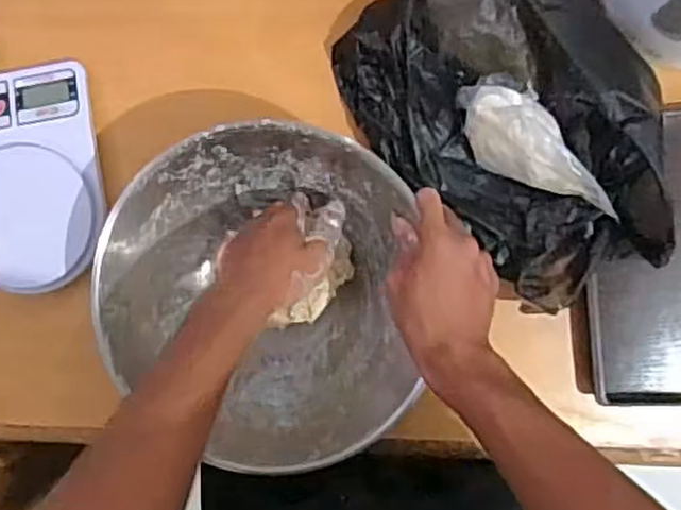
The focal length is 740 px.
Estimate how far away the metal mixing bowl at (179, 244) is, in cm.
60.1
